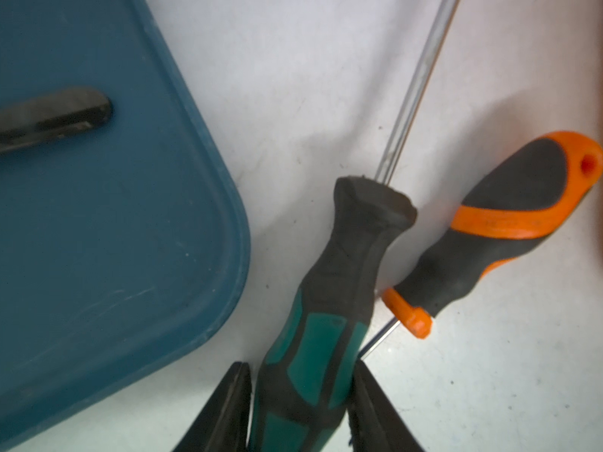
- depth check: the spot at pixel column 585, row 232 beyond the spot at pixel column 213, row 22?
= Yes.
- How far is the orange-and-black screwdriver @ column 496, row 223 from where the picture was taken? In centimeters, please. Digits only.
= 8.2
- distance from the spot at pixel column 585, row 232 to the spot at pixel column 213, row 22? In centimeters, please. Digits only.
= 15.7
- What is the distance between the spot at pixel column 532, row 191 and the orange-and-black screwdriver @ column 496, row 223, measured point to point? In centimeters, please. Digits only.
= 1.3
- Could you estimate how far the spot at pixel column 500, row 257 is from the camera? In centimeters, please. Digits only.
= 8.3
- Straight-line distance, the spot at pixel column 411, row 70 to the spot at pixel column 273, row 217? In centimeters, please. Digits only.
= 6.5
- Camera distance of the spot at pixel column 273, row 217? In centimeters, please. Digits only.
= 8.7
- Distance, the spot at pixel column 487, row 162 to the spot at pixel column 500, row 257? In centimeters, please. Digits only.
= 3.4
